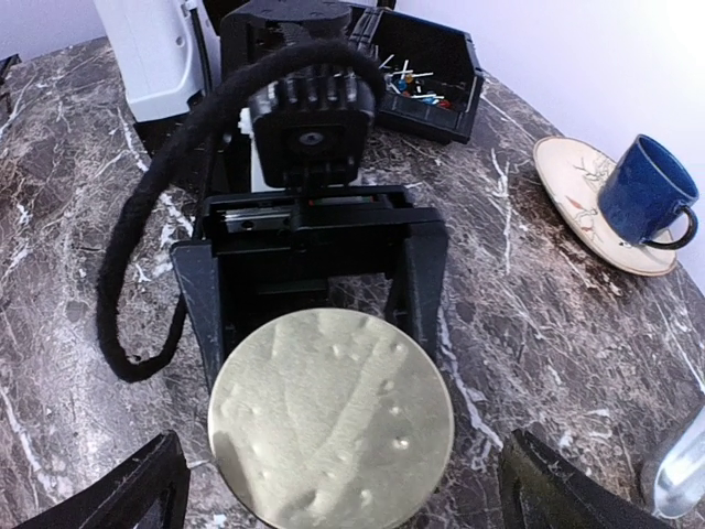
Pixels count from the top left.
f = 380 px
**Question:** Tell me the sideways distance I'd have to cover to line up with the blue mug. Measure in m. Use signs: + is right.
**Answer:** +0.282

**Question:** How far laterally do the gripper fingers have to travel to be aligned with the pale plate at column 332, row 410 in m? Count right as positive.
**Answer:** -0.004

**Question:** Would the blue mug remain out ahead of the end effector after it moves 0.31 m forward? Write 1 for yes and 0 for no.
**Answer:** 0

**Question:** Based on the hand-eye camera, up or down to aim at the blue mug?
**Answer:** up

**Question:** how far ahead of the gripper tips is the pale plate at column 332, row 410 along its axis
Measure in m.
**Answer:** 0.023

